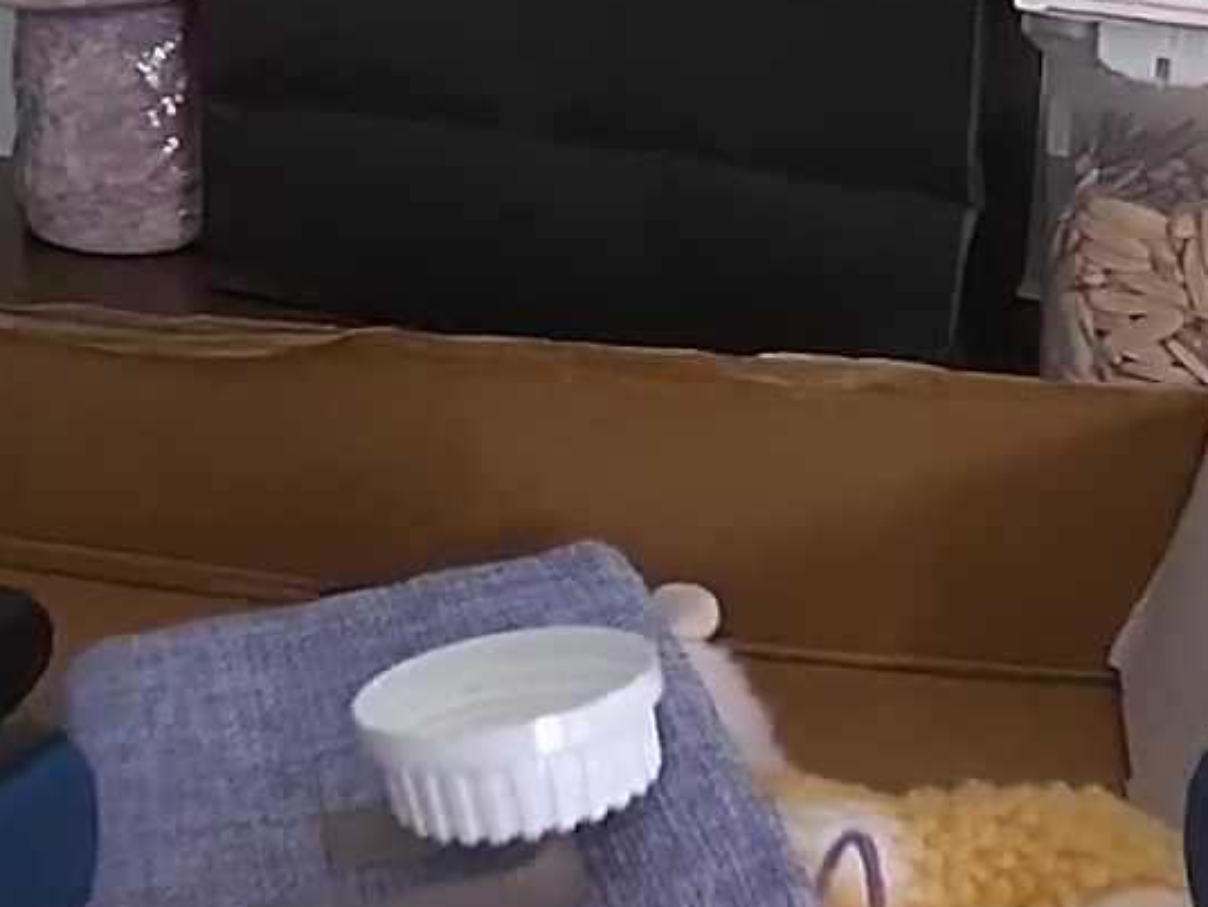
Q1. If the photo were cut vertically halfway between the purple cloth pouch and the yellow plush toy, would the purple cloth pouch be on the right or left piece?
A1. left

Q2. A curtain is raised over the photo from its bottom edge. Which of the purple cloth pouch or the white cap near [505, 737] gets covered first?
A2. the purple cloth pouch

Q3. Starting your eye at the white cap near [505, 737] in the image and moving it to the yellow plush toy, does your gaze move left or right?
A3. right

